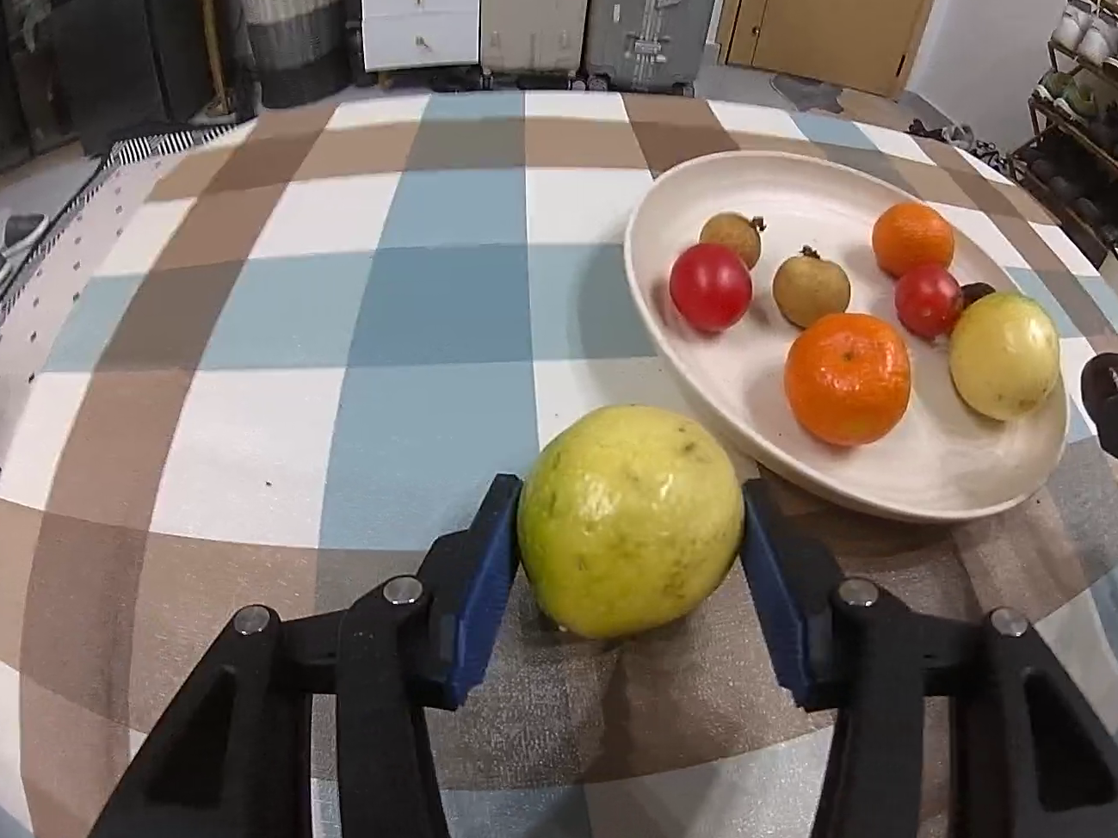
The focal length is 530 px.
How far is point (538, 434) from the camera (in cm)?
15.8
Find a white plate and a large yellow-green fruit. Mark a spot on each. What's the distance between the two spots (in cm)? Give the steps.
White plate: pixel (948, 464), depth ≈ 16.5 cm
Large yellow-green fruit: pixel (627, 518), depth ≈ 9.2 cm
Difference across the image ≈ 11.7 cm
Depth difference = 16.5 - 9.2 = 7.3 cm
Total distance = √(difference across the image² + depth difference²) = √(11.7² + 7.3²) = 13.8 cm
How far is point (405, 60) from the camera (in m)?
1.266
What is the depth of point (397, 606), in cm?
7.1
